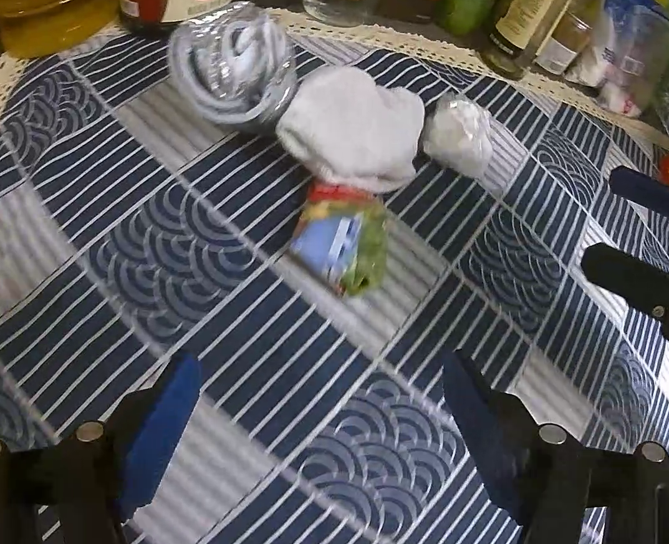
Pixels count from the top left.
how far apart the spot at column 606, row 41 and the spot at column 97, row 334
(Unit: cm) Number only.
54.6
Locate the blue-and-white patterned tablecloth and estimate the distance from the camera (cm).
column 198, row 238, 19.4 cm
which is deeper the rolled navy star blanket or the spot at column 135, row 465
Can't see any rolled navy star blanket.
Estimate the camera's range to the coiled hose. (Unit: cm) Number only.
15.0
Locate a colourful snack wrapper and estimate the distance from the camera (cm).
column 341, row 244, 18.7 cm
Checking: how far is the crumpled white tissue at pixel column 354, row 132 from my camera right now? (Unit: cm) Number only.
18.6
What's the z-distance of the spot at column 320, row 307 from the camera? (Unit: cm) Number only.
19.8
